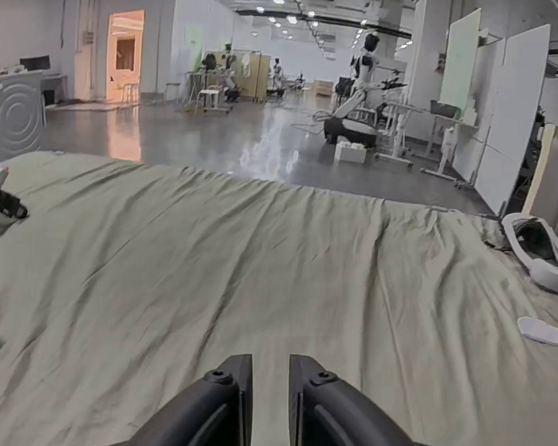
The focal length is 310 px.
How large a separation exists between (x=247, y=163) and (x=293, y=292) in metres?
2.65

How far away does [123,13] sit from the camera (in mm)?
5358

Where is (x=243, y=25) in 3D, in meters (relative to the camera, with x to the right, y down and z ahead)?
(-0.795, -4.581, 6.159)

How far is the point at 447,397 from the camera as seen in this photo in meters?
0.31

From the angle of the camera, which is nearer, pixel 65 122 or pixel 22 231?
pixel 22 231

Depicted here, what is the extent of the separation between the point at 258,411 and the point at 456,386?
0.844 feet

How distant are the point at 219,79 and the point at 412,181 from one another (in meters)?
4.56

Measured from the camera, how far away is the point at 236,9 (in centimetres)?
607.9

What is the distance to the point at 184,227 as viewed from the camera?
601 mm

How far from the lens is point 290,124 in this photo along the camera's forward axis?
4.91m

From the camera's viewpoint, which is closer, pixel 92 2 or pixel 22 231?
pixel 22 231

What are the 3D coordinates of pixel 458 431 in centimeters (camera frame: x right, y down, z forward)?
(21.1, 23.8, 26.3)

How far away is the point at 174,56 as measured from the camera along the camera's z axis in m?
5.85

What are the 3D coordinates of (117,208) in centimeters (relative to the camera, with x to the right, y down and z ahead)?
(-36.6, -3.5, 63.5)

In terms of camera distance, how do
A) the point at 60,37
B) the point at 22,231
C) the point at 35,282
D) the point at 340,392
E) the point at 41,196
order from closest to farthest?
the point at 340,392 < the point at 35,282 < the point at 22,231 < the point at 41,196 < the point at 60,37

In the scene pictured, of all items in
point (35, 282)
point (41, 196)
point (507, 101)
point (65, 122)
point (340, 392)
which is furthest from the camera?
point (65, 122)

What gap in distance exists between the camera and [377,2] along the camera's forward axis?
554.8 centimetres

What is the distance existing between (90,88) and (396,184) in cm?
693.0

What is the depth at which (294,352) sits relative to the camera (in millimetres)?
358

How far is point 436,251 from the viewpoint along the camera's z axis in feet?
2.11

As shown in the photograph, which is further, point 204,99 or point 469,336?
point 204,99

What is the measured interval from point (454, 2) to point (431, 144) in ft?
9.59

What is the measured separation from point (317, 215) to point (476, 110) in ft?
11.37
